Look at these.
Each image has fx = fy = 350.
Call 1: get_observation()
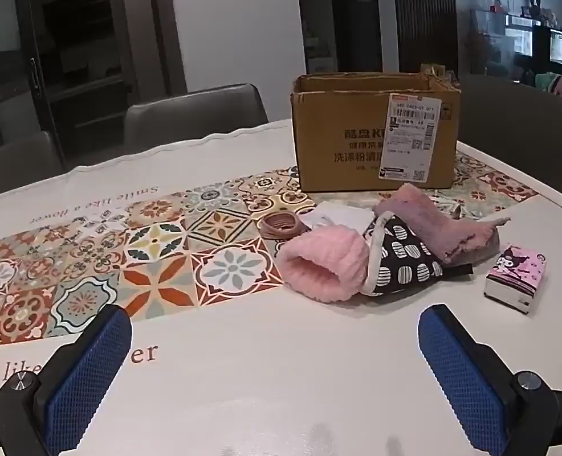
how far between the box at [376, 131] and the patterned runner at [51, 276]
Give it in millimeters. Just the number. 477
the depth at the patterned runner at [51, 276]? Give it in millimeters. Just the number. 389
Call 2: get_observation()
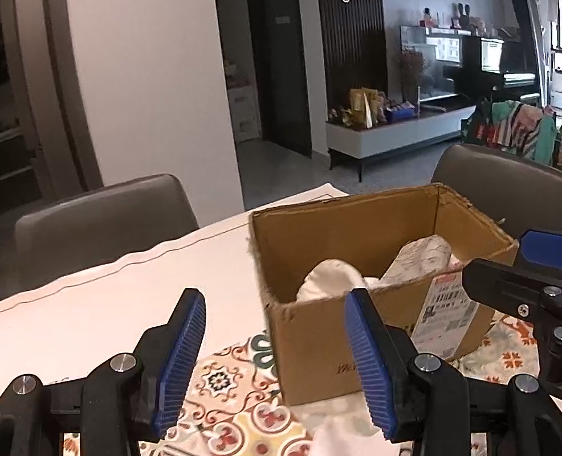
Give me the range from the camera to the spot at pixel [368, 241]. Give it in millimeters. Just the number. 400
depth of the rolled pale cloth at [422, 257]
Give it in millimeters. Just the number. 339
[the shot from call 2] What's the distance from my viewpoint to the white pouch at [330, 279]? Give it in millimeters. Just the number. 316
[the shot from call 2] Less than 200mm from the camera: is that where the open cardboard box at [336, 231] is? no
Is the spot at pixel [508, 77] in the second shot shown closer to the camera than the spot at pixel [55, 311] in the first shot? no
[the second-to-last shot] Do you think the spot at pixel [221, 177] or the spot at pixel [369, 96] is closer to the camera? spot at pixel [369, 96]
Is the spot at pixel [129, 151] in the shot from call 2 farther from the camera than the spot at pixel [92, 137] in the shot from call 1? no
